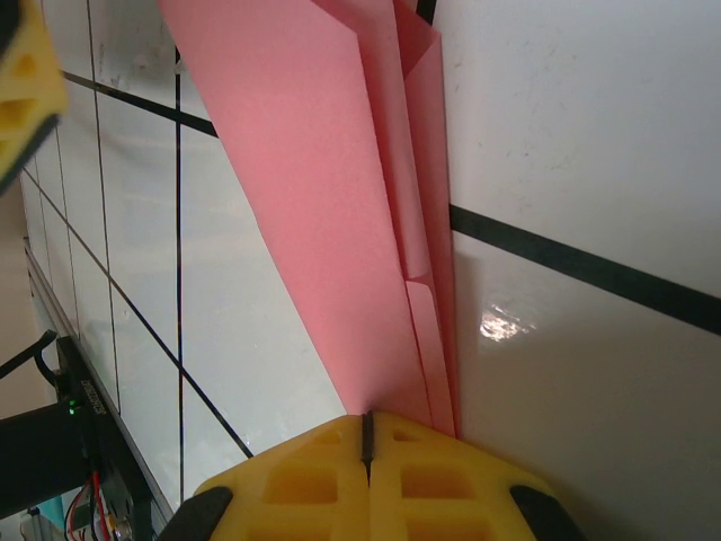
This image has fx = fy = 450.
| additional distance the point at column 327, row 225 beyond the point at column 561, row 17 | 2.9 centimeters |
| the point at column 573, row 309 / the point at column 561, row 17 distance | 3.8 centimeters |
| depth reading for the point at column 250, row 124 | 9.3 centimeters |
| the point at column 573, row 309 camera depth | 6.2 centimeters |
